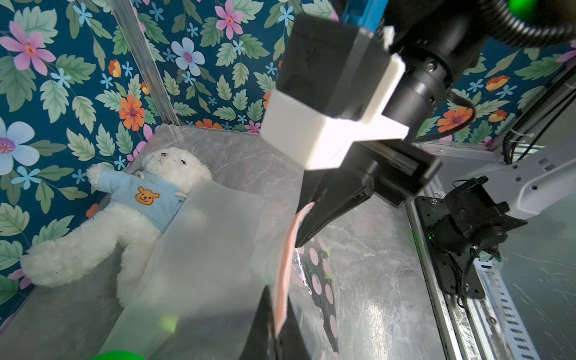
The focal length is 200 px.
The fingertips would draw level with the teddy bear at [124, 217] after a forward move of 0.226 meters.
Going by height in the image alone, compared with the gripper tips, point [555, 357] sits lower.
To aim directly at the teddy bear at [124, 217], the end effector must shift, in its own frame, down.
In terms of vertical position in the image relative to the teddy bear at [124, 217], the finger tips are further down.
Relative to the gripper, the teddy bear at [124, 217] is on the left.
